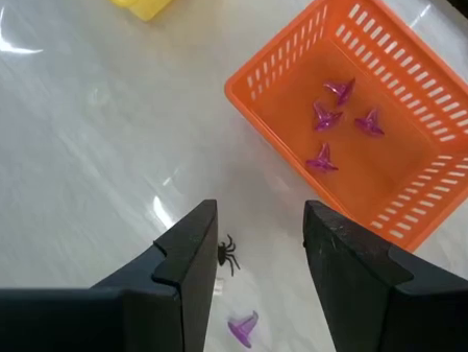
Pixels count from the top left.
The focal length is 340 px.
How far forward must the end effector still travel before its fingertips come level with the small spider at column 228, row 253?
~12 cm
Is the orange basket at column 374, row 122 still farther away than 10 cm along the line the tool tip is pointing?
Yep
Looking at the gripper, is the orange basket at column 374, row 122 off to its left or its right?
Right
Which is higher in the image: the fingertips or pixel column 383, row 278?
The fingertips
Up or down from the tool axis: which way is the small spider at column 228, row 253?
Down
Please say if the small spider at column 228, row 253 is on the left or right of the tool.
Left
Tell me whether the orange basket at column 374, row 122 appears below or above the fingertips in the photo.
Above
